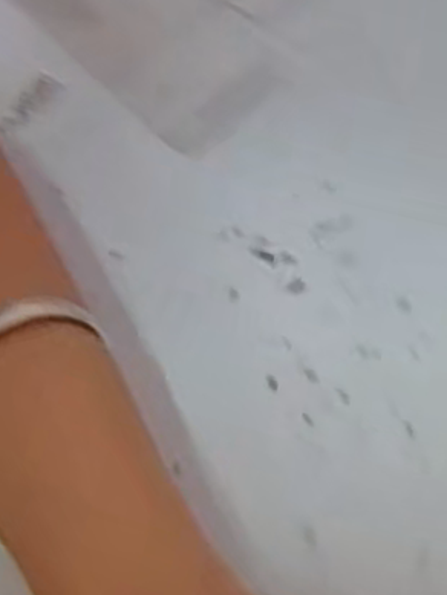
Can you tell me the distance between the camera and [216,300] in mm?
381

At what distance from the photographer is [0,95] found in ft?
1.40

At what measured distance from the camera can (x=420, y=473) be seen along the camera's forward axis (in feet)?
1.16

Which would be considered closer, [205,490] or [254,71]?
[205,490]

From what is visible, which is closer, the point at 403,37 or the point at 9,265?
the point at 9,265

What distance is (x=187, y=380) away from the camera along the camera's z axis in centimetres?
37.0

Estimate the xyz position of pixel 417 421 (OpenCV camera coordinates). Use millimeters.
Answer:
(61, 39, 357)

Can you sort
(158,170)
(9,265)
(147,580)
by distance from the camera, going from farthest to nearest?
(158,170) → (9,265) → (147,580)

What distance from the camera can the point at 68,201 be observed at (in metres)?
0.40

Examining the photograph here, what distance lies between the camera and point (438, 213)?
0.39 meters

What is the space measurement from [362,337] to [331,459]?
0.138 feet

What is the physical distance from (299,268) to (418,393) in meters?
0.06

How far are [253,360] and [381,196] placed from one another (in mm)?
76

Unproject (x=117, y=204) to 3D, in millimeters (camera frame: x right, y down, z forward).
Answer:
(-38, -33, 400)

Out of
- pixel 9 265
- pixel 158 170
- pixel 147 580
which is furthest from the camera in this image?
pixel 158 170

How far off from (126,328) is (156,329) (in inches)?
0.40

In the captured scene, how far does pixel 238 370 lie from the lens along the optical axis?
37.0 centimetres

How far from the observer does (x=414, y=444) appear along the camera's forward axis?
355 mm

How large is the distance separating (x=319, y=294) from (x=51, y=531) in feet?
0.40

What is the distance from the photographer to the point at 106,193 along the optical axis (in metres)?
0.40

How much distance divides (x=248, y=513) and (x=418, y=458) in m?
0.06

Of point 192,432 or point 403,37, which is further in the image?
point 403,37

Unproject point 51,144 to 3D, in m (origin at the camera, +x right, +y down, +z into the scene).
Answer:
(-0.063, -0.056, 0.412)
